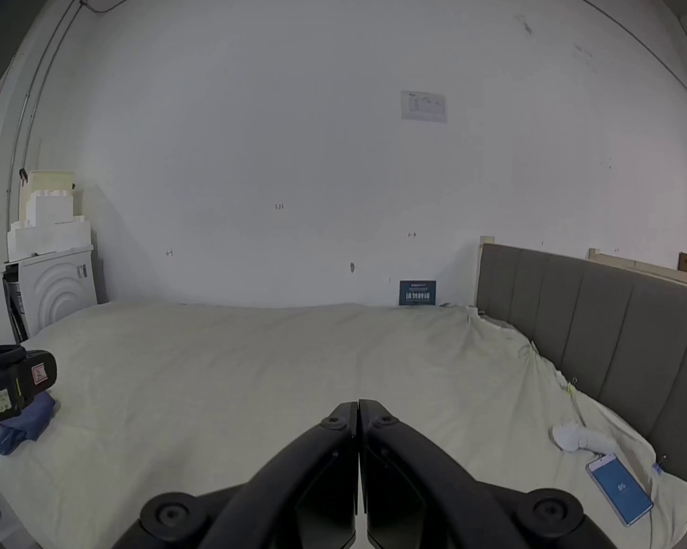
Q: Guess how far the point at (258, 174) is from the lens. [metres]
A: 1.168 m.
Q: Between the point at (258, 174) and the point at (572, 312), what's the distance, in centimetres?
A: 130.3 cm.
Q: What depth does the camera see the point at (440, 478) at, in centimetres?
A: 5.1 cm.
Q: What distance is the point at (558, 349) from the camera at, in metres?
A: 0.519 m.
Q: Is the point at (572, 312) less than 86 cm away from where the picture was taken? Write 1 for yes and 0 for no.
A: 1
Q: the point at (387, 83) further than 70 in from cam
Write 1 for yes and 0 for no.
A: 0
